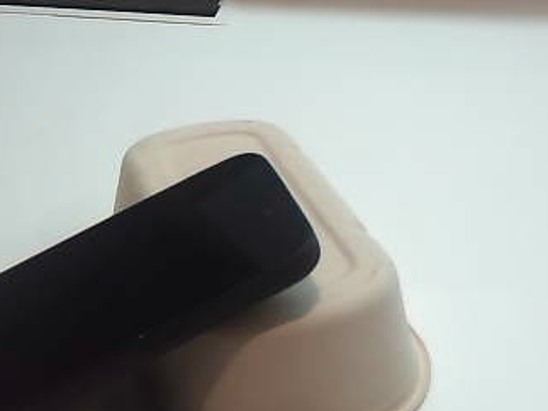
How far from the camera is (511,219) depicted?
1.317ft

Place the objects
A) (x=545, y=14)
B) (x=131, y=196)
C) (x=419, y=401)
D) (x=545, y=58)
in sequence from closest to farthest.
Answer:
(x=419, y=401) → (x=131, y=196) → (x=545, y=58) → (x=545, y=14)

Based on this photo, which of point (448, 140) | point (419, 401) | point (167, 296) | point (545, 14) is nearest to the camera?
point (167, 296)

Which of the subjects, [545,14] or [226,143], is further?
[545,14]

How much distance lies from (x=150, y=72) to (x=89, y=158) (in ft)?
0.42

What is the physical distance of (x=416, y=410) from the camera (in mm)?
292

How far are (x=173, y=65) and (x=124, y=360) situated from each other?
36.5 cm

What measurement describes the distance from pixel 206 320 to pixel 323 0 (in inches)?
20.23

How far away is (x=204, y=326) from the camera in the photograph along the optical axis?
25.0 cm

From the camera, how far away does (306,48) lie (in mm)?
605

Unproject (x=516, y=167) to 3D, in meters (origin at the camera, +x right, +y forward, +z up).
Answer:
(0.144, 0.449, 0.023)

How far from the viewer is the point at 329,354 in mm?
268

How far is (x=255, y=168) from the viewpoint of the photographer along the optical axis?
298 mm

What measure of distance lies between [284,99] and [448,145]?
121mm

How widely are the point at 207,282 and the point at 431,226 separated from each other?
0.18 m

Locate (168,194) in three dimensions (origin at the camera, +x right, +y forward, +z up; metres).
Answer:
(-0.041, 0.304, 0.004)

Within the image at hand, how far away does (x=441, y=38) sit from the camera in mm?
629

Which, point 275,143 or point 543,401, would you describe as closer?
point 543,401

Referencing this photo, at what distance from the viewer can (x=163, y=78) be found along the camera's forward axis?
555 millimetres

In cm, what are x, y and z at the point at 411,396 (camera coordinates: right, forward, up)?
(5.3, 29.4, -7.3)

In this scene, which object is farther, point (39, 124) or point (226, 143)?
point (39, 124)

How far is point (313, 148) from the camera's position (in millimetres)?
469

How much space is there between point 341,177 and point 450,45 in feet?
0.76
